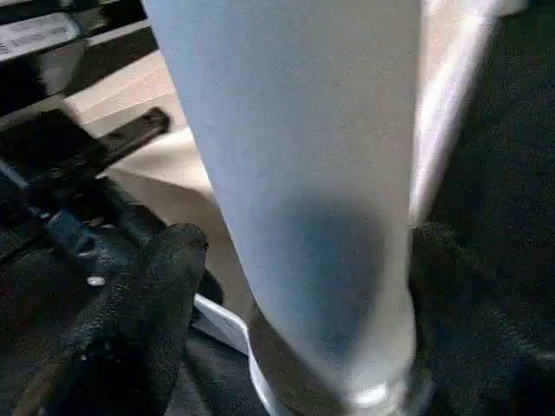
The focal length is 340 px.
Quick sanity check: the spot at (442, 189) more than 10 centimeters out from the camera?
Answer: Yep
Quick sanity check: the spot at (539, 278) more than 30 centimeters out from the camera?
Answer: Nope
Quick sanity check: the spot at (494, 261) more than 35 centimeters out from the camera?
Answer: Nope
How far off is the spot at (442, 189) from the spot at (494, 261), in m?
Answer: 0.059
